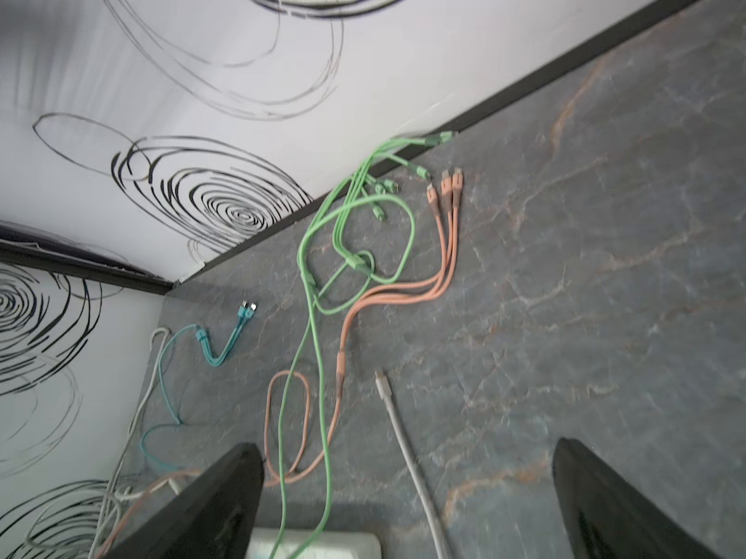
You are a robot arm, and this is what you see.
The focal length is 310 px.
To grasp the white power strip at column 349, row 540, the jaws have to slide left.
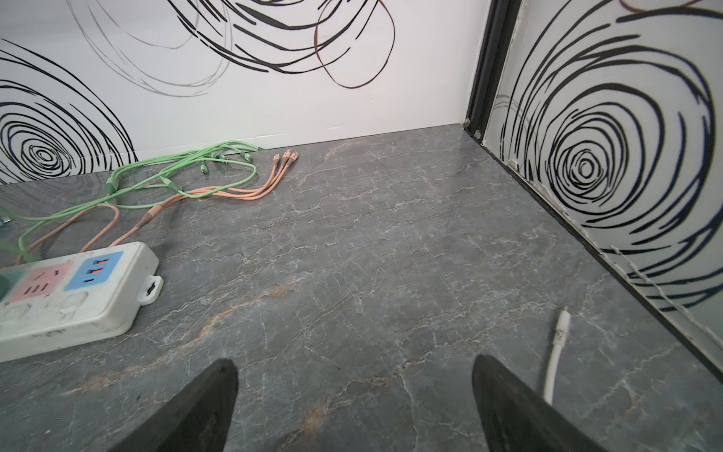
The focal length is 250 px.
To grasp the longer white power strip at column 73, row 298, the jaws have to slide left.
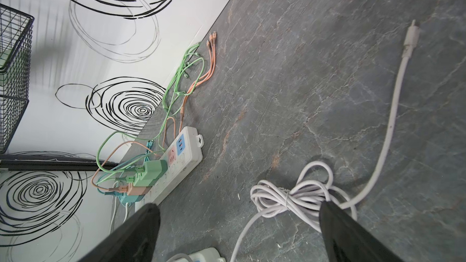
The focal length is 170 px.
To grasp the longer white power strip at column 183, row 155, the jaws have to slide left.
